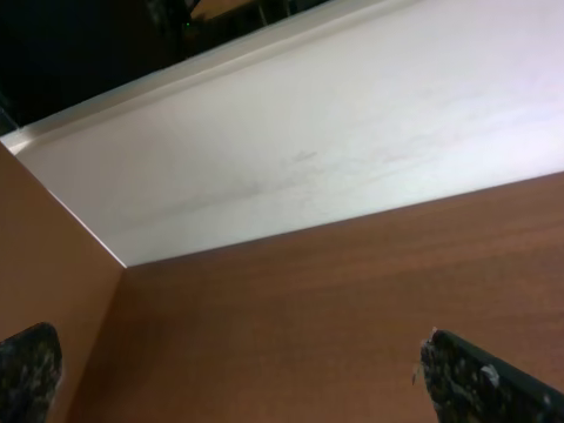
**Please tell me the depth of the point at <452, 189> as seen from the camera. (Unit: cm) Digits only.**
73.2

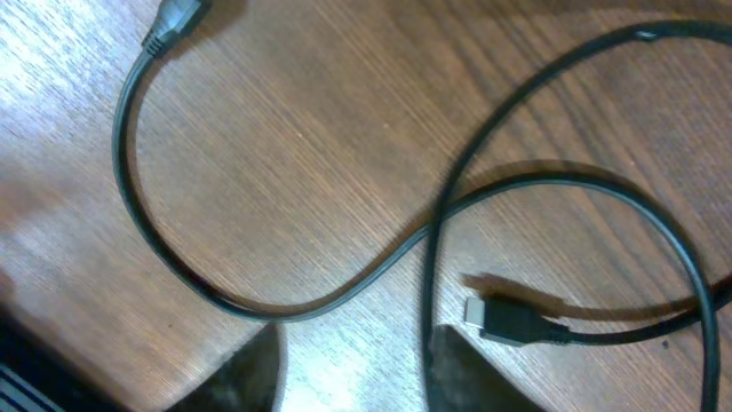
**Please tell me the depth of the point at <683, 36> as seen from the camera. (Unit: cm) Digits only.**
14.0

